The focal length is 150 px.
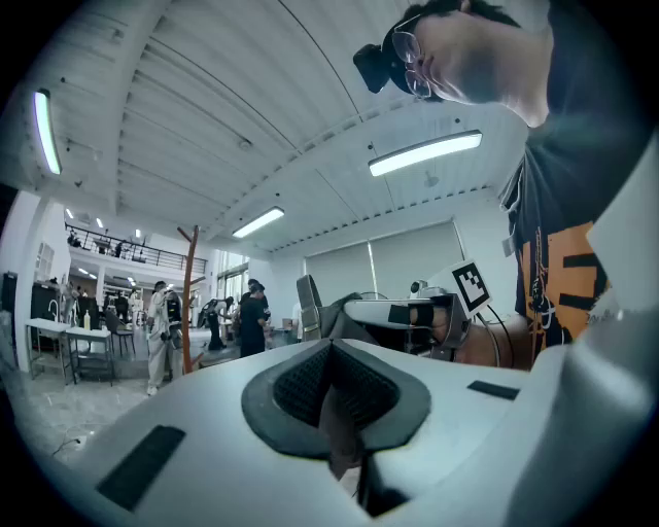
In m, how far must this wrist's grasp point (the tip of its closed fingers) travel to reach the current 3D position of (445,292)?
0.14

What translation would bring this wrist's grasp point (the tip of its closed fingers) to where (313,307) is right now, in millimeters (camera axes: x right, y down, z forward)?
(-29, 2, 74)

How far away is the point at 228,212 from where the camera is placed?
239.4 centimetres

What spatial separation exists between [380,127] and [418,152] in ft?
1.54

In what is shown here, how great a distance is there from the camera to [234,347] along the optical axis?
118.70 inches

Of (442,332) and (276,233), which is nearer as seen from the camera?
(442,332)

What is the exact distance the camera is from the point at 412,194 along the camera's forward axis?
2431 millimetres

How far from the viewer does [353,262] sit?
3.52 meters

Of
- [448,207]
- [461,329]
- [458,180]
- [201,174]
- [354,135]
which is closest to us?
[461,329]

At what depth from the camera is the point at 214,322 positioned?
287.6cm

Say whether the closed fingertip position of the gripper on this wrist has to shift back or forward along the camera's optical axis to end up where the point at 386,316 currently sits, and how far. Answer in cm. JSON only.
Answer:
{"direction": "forward", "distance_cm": 5.2}

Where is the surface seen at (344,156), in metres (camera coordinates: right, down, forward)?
(0.168, -1.274, 1.668)

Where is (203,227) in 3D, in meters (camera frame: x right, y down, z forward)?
(-2.784, -0.747, 2.809)

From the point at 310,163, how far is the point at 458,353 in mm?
2017

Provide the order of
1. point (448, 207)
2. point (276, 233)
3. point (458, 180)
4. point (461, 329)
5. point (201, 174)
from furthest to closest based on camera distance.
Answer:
point (276, 233)
point (448, 207)
point (458, 180)
point (201, 174)
point (461, 329)

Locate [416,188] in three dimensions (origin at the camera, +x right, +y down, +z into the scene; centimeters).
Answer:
(145.0, -123.8, 228.8)

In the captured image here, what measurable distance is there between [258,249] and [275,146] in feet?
10.98

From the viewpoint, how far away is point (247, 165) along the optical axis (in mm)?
1599

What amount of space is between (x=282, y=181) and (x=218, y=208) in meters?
1.39

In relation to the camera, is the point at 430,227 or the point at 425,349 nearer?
the point at 425,349

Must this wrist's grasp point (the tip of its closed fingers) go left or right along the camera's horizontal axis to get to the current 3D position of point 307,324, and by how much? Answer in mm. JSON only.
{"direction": "left", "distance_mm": 36}

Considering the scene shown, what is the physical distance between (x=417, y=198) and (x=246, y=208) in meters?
3.09

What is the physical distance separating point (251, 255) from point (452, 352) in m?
4.63

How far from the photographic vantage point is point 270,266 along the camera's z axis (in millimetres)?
4584

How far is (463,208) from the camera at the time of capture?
2.38 m

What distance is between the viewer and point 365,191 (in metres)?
2.35

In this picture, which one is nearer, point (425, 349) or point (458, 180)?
point (425, 349)
